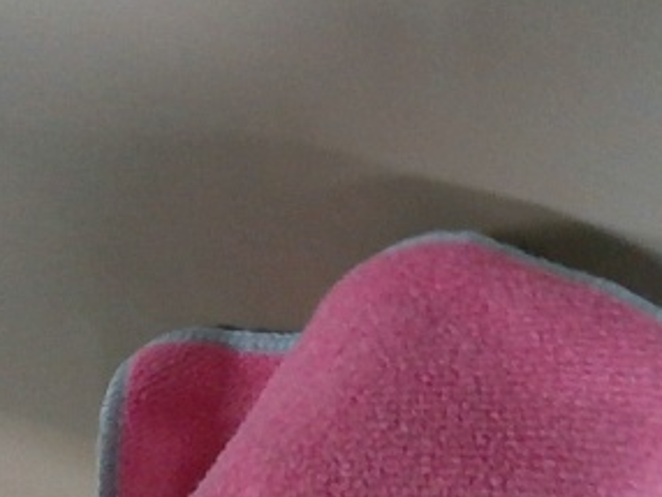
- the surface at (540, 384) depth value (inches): 5.9
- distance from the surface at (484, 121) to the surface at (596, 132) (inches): 0.9
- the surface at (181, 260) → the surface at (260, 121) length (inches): 1.8
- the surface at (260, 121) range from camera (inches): 8.1
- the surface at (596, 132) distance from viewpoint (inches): 7.3
